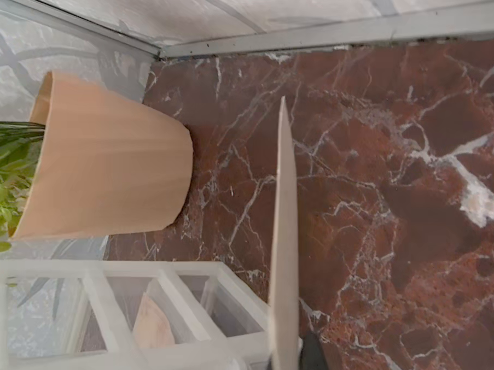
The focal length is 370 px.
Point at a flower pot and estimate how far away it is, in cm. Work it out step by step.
Pixel: (114, 169)
Edge pixels: (40, 156), (189, 179)
Apparent size = √((189 − 40)² + (179 − 156)²) = 151 px
Real size ≈ 17.4 cm
Distance from the camera = focal length × real size / apparent size = 370 × 17.4 / 151 = 42.6 cm
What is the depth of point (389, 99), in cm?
29.6
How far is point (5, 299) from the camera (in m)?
0.262
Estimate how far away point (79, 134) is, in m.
0.405
